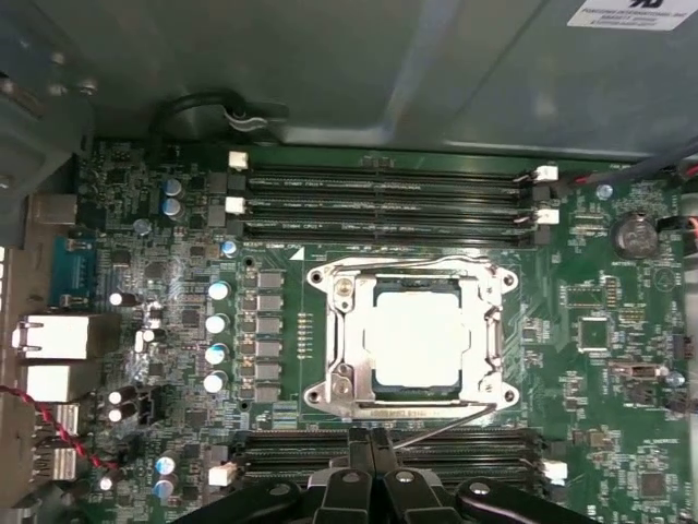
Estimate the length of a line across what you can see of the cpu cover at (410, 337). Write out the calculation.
Actual size: about 8.3 cm
Endpoints: (326, 339), (501, 336)
Size in pixels = sqrt((501 - 326)^2 + (339 - 336)^2) = 175 px
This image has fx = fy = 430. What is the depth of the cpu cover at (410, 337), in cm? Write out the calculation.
Distance from the camera = focal length * actual size / size in pixels = 430 * 8.3 / 175 = 20.4 cm
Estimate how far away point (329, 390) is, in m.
0.20
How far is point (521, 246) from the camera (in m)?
0.21
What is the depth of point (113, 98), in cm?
16.4
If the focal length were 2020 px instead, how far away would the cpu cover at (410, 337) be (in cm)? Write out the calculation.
Distance from the camera = focal length * actual size / size in pixels = 2020 * 8.3 / 175 = 95.8 cm
